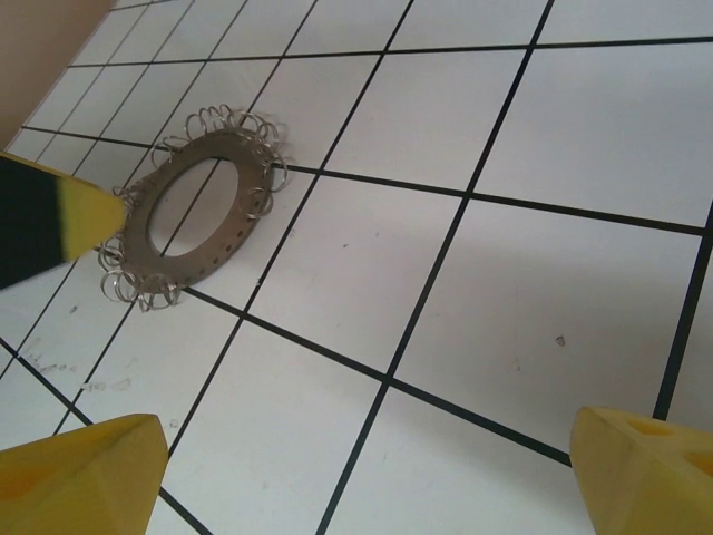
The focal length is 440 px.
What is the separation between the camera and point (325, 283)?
23.8 cm

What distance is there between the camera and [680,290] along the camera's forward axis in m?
0.164

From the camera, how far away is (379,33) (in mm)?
312

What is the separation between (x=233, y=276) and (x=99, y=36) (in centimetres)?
51.2

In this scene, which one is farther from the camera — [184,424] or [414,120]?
[414,120]

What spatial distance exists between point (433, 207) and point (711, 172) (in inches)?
4.57

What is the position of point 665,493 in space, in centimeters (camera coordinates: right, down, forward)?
(4.6, 3.3, 6.5)

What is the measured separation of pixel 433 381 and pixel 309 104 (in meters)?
0.218

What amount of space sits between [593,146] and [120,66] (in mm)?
513

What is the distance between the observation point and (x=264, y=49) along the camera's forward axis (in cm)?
37.3

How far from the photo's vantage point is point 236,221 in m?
0.290

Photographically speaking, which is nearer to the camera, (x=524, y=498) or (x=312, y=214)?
(x=524, y=498)

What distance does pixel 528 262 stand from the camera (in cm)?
19.4

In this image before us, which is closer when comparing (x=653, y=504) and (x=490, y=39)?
(x=653, y=504)

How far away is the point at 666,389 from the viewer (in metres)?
0.153

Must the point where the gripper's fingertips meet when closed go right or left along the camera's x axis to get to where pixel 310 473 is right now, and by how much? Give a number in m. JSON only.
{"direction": "left", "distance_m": 0.023}

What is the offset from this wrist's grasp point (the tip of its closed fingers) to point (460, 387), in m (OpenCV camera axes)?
(0.042, 0.014, 0.091)

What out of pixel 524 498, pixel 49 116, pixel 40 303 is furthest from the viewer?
pixel 49 116

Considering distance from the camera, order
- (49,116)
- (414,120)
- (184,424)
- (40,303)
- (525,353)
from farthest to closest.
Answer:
(49,116) > (40,303) > (414,120) > (184,424) > (525,353)

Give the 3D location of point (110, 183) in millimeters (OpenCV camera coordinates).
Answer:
(-220, -80, 392)

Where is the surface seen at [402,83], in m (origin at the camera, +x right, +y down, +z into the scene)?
(0.030, -0.120, 0.279)

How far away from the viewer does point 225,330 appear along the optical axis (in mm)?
255

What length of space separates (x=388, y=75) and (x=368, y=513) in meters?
0.253

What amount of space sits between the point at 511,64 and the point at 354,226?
12.8cm

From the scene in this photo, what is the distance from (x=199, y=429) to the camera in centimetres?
23.3

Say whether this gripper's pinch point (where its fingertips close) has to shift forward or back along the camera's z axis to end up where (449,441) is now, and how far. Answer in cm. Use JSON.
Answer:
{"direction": "forward", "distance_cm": 8.4}

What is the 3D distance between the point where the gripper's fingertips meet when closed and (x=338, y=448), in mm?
113
